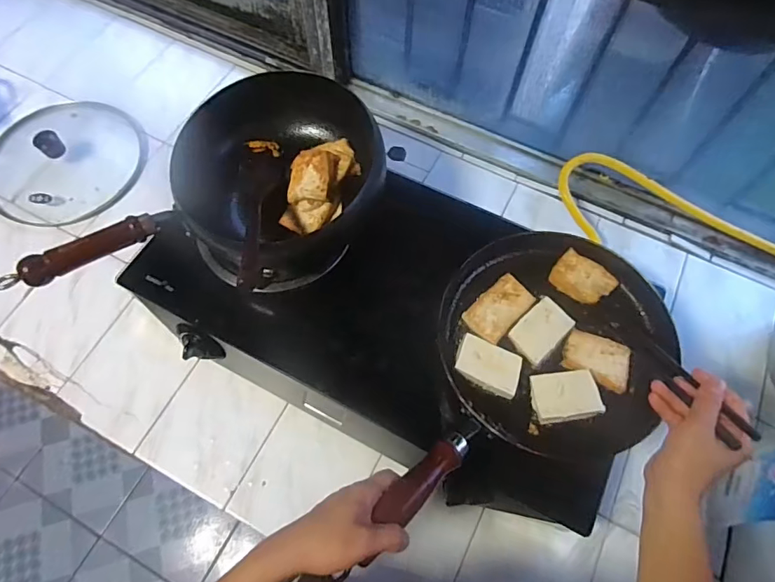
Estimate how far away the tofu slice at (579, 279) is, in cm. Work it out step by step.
Edges: (555, 263), (608, 295)
Physical size ≈ 8.1 cm
Size in pixels = sqrt((608 - 555)^2 + (295 - 263)^2) = 62 px
Focal length ≈ 480 px
Depth = focal length * physical size / size in pixels = 480 * 8.1 / 62 = 62.7 cm
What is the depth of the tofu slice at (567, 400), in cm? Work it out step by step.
Edges: (530, 402), (599, 392)
Physical size ≈ 8.3 cm
Size in pixels = sqrt((599 - 530)^2 + (402 - 392)^2) = 70 px
Depth = focal length * physical size / size in pixels = 480 * 8.3 / 70 = 56.9 cm
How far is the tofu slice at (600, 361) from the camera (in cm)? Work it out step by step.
Edges: (563, 345), (629, 373)
Physical size ≈ 8.9 cm
Size in pixels = sqrt((629 - 563)^2 + (373 - 345)^2) = 72 px
Depth = focal length * physical size / size in pixels = 480 * 8.9 / 72 = 59.3 cm
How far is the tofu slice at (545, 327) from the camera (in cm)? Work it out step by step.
Edges: (562, 309), (519, 353)
Physical size ≈ 7.8 cm
Size in pixels = sqrt((562 - 519)^2 + (353 - 309)^2) = 62 px
Depth = focal length * physical size / size in pixels = 480 * 7.8 / 62 = 60.4 cm
